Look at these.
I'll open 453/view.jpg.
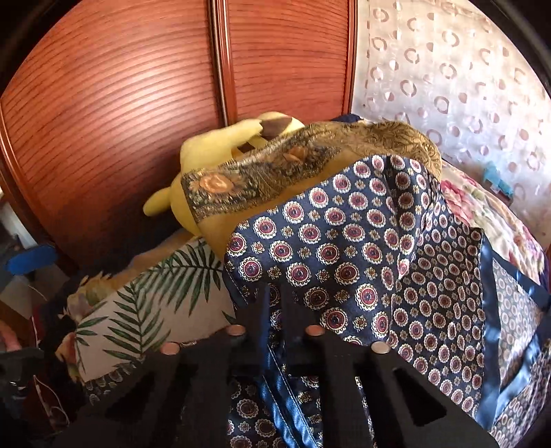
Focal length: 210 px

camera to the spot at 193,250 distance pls The spot at 193,250 sits about 23.5 cm away.
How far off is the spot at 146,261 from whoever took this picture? It's about 48.9 cm away.
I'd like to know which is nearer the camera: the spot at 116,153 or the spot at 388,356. Should be the spot at 388,356.
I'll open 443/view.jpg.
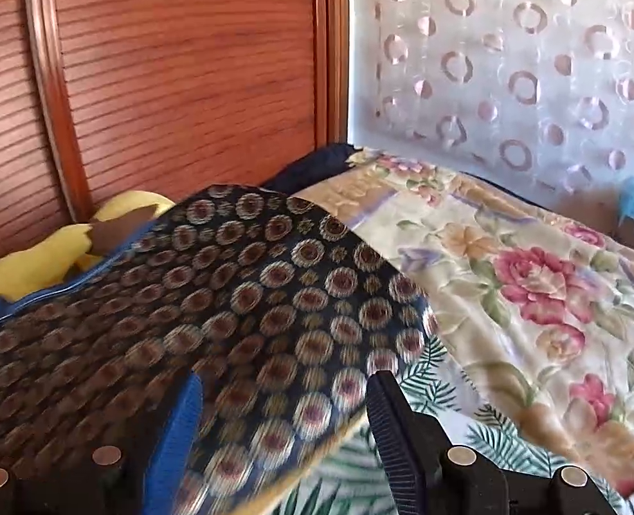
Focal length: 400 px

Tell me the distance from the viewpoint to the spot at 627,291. Maybe 69.8 cm.
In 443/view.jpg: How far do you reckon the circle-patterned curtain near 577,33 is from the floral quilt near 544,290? ~115.0 cm
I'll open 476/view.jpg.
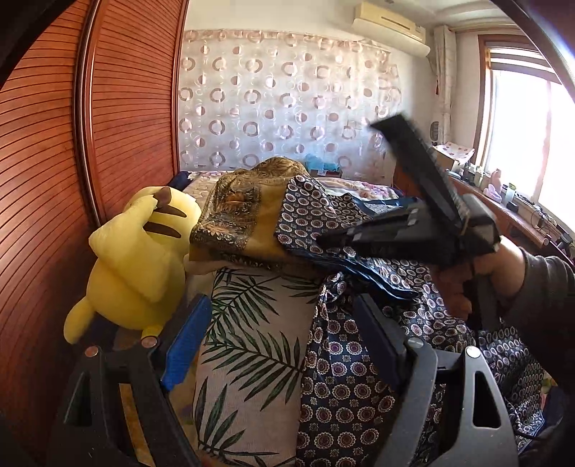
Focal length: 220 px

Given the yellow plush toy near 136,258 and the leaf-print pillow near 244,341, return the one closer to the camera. The leaf-print pillow, I think.
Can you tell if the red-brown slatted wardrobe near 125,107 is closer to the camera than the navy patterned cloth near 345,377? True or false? false
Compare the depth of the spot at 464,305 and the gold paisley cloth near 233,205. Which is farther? The gold paisley cloth near 233,205 is the more distant one.
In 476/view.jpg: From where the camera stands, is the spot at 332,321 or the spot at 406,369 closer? That's the spot at 406,369.
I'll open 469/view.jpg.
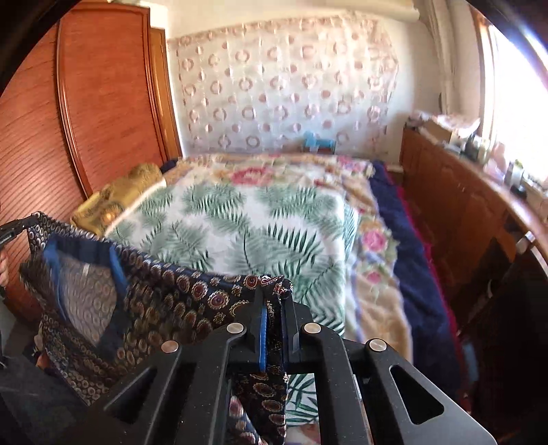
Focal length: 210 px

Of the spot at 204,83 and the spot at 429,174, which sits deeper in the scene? I think the spot at 204,83.
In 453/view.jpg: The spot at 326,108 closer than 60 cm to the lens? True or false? false
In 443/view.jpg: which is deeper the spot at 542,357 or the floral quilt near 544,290 The floral quilt near 544,290 is deeper.
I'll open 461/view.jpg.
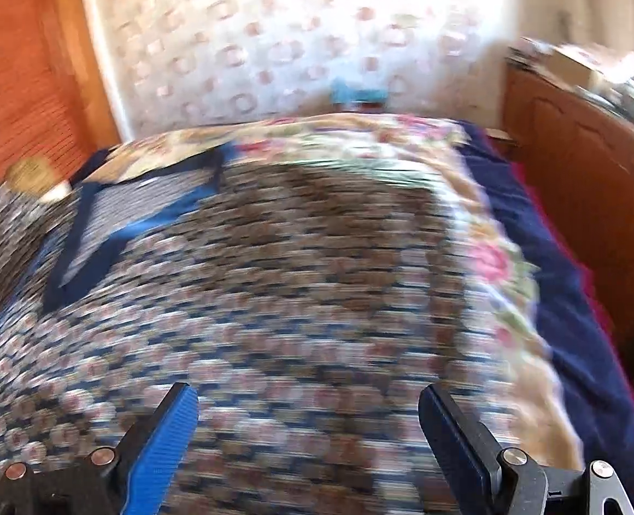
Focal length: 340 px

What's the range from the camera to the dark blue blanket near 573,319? Its depth is about 48.3 cm.
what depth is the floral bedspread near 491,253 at Approximately 63.8 cm.
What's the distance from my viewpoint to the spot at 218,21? 148.5 cm, roughly.
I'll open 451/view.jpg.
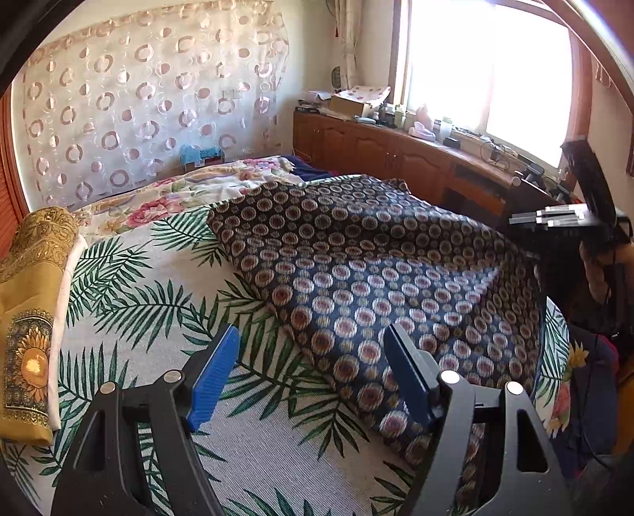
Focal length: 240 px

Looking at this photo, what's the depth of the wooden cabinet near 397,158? Roughly 127.2 cm from the viewpoint.
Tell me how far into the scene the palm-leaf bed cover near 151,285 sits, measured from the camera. Around 19.7 cm.
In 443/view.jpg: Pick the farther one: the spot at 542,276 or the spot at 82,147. The spot at 542,276, by depth.
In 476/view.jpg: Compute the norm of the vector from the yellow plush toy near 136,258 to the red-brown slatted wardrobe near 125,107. About 55.7 cm apart.
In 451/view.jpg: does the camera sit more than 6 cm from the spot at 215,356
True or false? true
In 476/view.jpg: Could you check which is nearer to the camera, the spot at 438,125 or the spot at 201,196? It's the spot at 201,196.
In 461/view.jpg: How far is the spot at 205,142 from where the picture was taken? I'd estimate 120.0 cm.
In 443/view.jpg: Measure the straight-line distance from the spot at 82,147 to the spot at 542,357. Around 82.6 cm, point to point.
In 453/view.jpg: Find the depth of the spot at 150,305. I'd estimate 18.3 cm.
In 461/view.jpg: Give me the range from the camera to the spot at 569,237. The depth is 114.2 cm.
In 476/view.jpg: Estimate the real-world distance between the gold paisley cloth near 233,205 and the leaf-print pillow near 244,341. Somewhere around 20.2 cm.
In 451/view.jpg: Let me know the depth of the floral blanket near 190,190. Looks like 94.6 cm.
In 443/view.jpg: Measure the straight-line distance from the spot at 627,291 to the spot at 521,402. Roughly 48.2 cm in a straight line.
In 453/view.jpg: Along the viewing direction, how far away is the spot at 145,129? 43.2 cm from the camera.
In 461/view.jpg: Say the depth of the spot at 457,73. I'd say 156.3 cm.
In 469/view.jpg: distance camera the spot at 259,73 Estimated at 154.6 cm.
